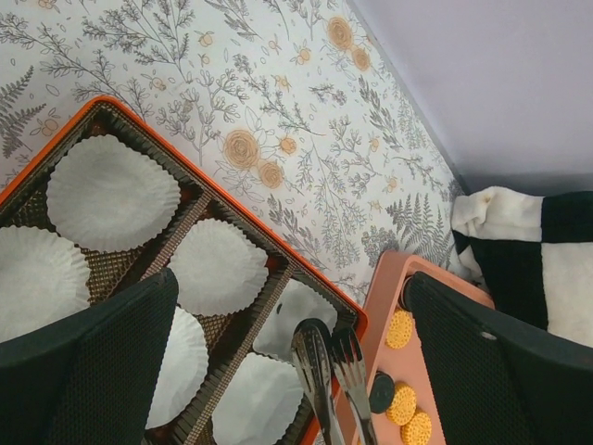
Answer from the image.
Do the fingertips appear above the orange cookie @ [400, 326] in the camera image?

Yes

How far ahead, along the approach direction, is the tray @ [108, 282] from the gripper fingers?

Approximately 8.7 cm

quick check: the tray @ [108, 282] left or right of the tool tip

Left

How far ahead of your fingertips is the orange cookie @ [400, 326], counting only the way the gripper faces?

Approximately 13.4 cm

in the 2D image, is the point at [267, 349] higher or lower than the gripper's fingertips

Lower

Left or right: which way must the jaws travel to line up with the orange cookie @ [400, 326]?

Right

